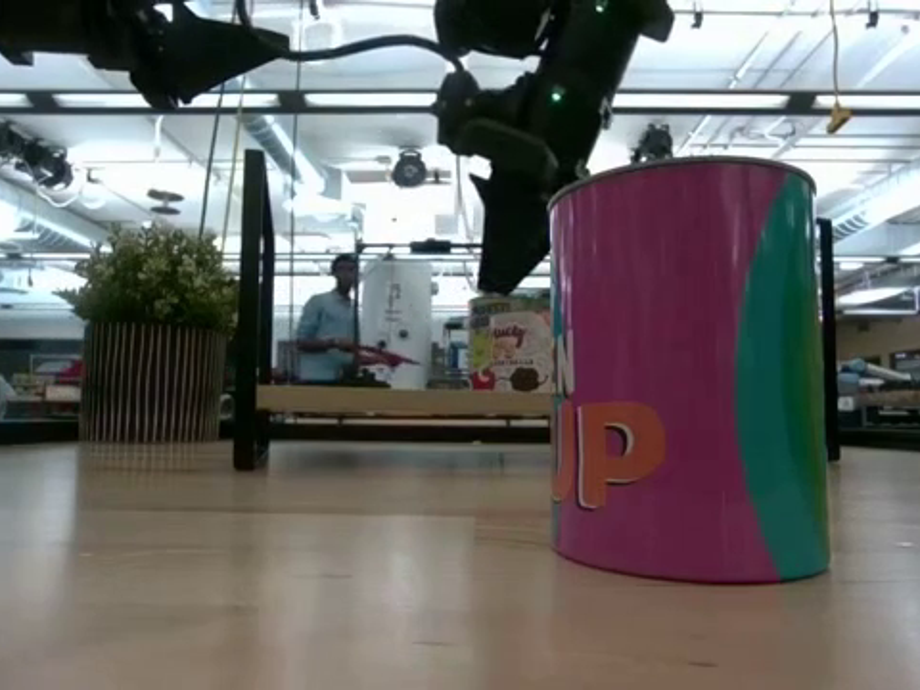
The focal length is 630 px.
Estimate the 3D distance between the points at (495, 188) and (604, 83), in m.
0.10
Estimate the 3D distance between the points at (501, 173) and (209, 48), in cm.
19.6
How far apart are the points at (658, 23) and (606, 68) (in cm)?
4.4
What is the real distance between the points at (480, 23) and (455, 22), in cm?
1.8
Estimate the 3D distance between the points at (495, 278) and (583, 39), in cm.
16.3
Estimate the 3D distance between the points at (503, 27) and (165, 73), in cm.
21.6
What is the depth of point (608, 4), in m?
0.40
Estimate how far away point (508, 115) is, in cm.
41.8
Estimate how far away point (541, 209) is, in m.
0.40
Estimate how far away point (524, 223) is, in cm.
40.7
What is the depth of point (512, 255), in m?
0.42
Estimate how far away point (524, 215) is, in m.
0.41
